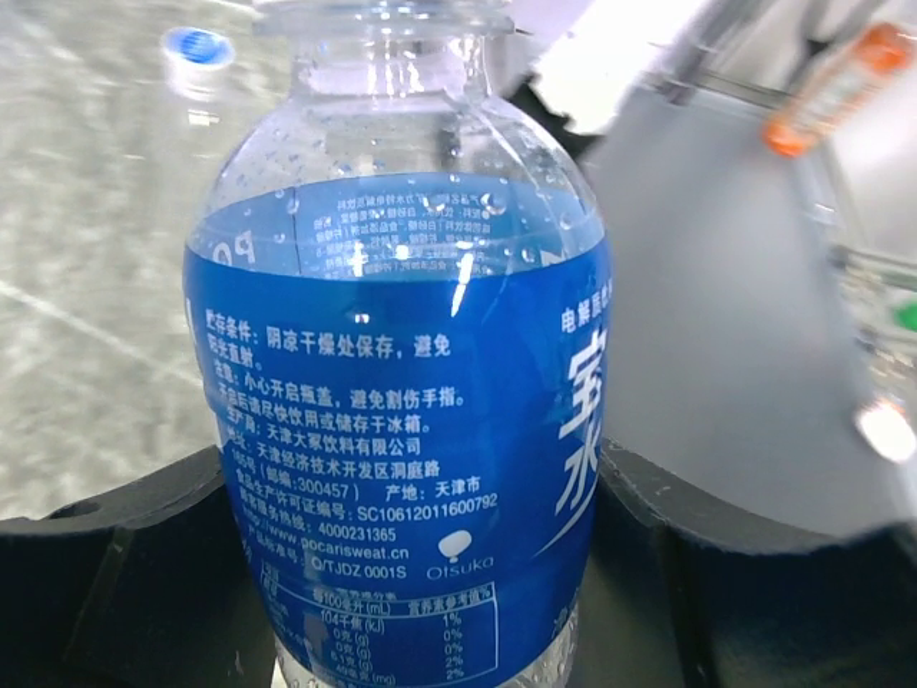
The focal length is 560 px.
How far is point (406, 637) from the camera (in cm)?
6.9
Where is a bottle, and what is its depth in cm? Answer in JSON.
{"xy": [880, 56], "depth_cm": 64.0}
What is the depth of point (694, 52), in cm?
71.0
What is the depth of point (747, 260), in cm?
67.4
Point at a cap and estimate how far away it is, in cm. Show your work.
Location: (198, 56)
Edge pixels: (197, 29), (197, 99)
Span in pixels = 99 - 29 = 70 px
Actual span ≈ 3.6 cm
Distance from the camera = focal length * actual span / span in pixels = 560 * 3.6 / 70 = 28.8 cm
